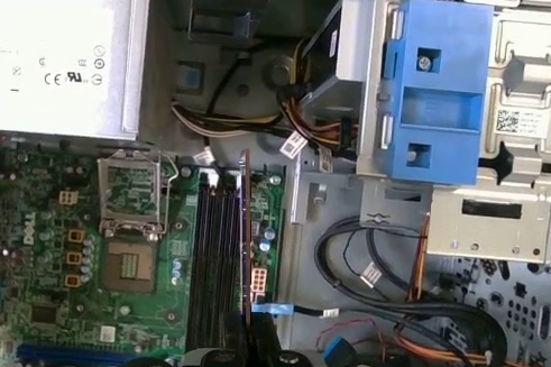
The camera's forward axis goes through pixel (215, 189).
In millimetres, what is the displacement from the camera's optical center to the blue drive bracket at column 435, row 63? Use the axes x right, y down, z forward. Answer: [101, -57, 201]
